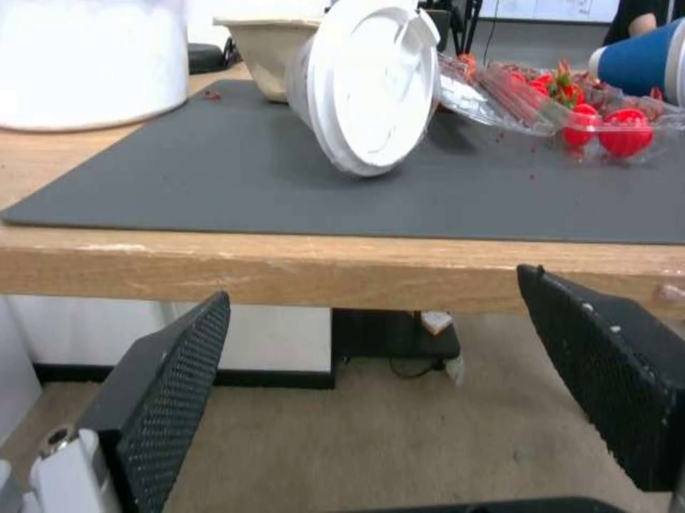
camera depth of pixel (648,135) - 26.9 centimeters
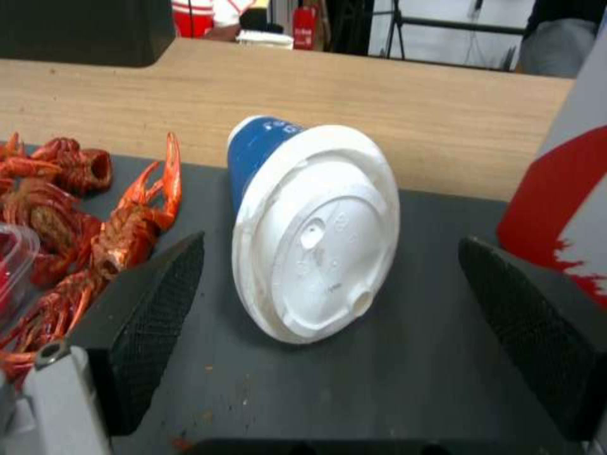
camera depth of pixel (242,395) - 15.9 centimeters
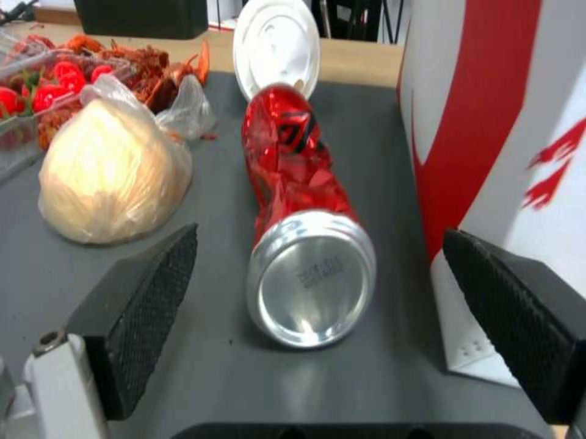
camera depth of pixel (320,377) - 12.5 centimeters
